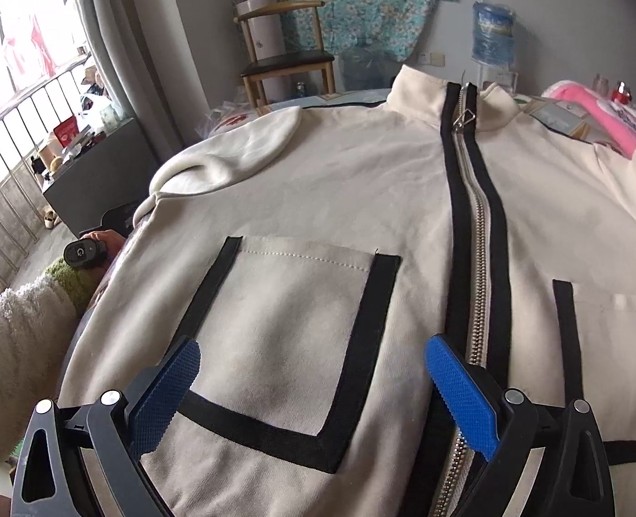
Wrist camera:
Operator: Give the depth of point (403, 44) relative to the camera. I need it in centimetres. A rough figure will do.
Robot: Close to 125 cm.
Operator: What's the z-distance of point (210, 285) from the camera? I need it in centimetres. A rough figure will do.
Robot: It's 16 cm away.
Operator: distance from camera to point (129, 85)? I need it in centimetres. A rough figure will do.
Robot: Looks like 85 cm.
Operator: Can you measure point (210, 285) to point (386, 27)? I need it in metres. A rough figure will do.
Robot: The distance is about 1.79 m.
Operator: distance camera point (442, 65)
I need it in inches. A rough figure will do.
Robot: I'd say 51 in.
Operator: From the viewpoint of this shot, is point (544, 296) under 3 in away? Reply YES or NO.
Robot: NO
